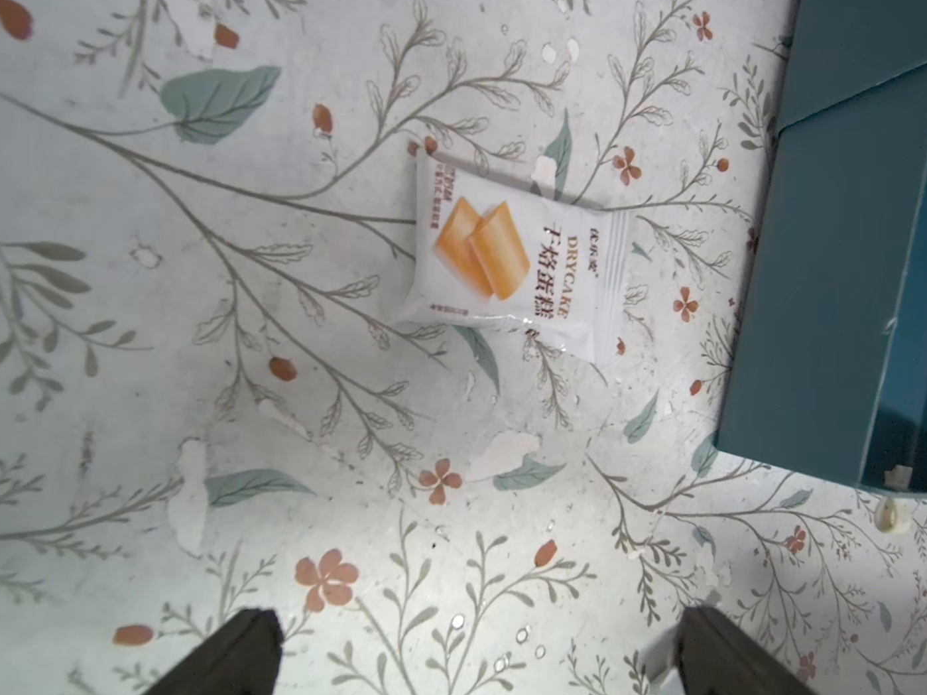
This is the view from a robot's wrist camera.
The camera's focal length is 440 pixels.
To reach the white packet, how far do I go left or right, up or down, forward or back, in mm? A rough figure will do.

9 to the right; 56 up; 83 forward

